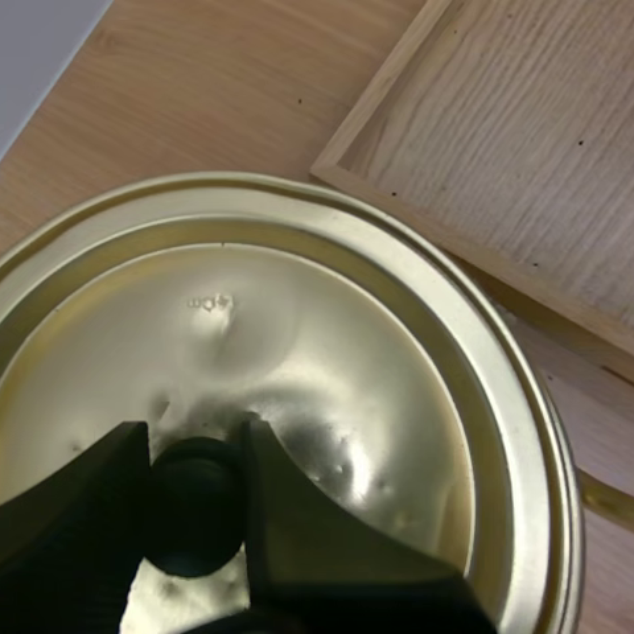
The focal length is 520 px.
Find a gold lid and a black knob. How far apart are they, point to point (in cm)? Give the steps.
Gold lid: pixel (255, 330), depth ≈ 14.0 cm
Black knob: pixel (194, 517), depth ≈ 11.5 cm
Offset across the image ≈ 4.3 cm
Depth offset = 14.0 - 11.5 = 2.5 cm
Distance = sqrt(offset across the image^2 + depth offset^2) = sqrt(4.3^2 + 2.5^2) = 5.0 cm
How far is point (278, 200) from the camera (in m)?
0.136
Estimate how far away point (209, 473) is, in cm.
11.6
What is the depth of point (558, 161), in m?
0.196
